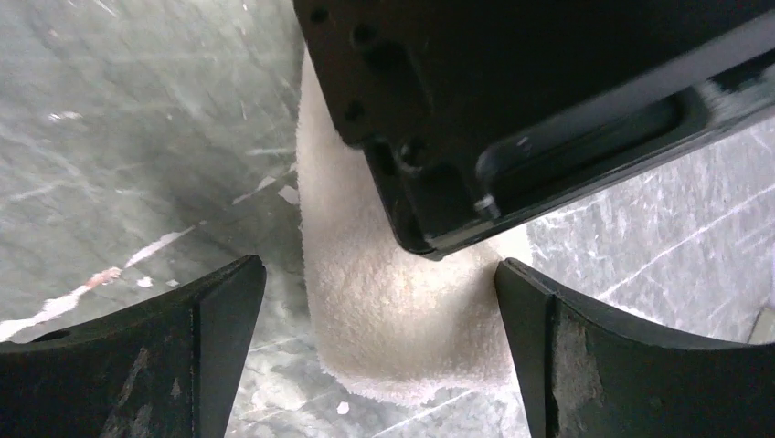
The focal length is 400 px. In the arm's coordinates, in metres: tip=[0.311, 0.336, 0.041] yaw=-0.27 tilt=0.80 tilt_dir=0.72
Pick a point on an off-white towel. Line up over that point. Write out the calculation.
Off-white towel: pixel (408, 324)
Where the gripper would land: (379, 266)
Offset right in the image: about -0.002 m
Offset up in the image: about -0.013 m
Image right, in the arm's axes = (cos(yaw), sin(yaw)) = (cos(-0.27), sin(-0.27)) = (0.964, -0.267)
Image up, in the arm's axes = (-sin(yaw), cos(yaw)) = (0.267, 0.964)
Move = offset right * image right + offset up * image up = -0.002 * (0.964, -0.267) + (-0.013) * (0.267, 0.964) = (-0.005, -0.012) m
Goal = tip + move = (0.311, 0.336) + (-0.005, -0.012) = (0.306, 0.324) m
Distance to move = sqrt((-0.005)^2 + (-0.012)^2) = 0.013 m
Lined up before the move (within 0.02 m)? 0.013 < 0.02, so yes
